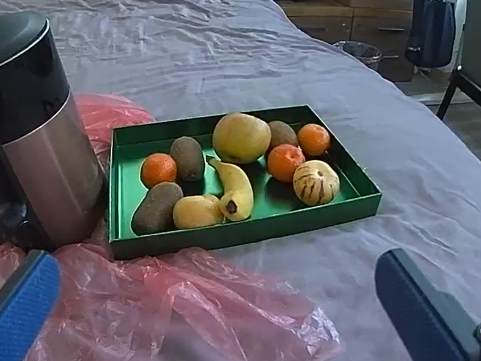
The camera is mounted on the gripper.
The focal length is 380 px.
To get the kiwi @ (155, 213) over to the striped yellow melon, would it have to go right or left in the image? Answer: Right
Hey, can you tell me if the striped yellow melon is wider than 20mm? Reply YES or NO. Answer: YES
right or left: where does the kiwi have to go to get to the green tray @ (284, 213)? Answer: Right
